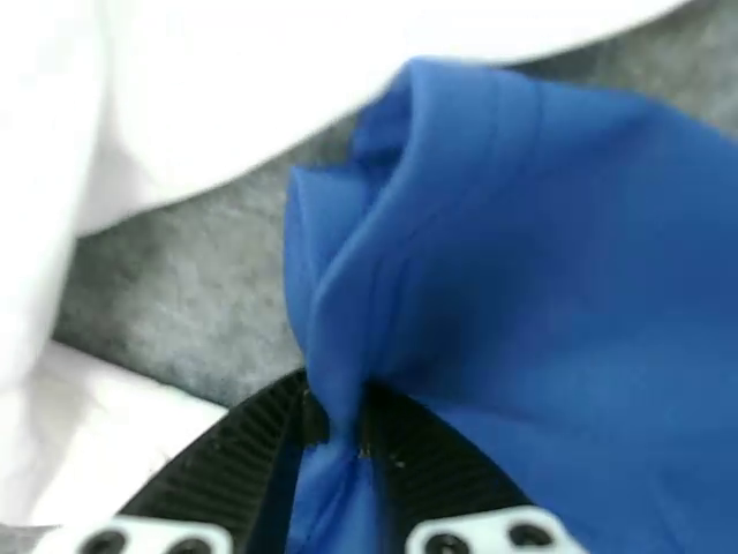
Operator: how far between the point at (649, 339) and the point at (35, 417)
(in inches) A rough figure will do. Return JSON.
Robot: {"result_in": 5}
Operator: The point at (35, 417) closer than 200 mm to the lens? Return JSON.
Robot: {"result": true}
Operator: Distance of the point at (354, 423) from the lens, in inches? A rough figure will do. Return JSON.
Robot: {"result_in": 4}
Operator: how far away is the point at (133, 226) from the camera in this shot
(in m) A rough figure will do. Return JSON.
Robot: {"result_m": 0.10}
